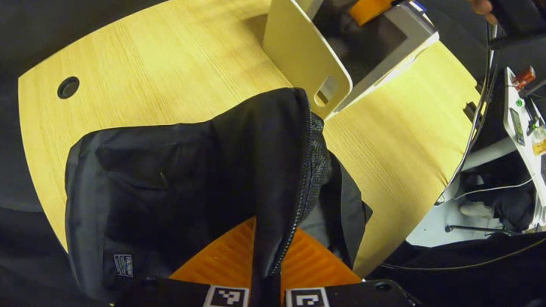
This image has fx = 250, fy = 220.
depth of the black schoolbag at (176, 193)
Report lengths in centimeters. The black schoolbag at (176, 193) sits about 33 centimeters away.
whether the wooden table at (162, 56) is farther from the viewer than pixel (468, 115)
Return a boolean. false
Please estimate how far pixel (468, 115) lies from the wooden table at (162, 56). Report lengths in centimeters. About 84 centimeters.
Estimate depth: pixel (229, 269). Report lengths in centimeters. The camera is 9 centimeters from pixel (229, 269).
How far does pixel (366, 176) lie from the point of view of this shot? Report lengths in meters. Close to 0.42 meters.
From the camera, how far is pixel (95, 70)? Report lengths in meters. Somewhere near 0.36 meters.
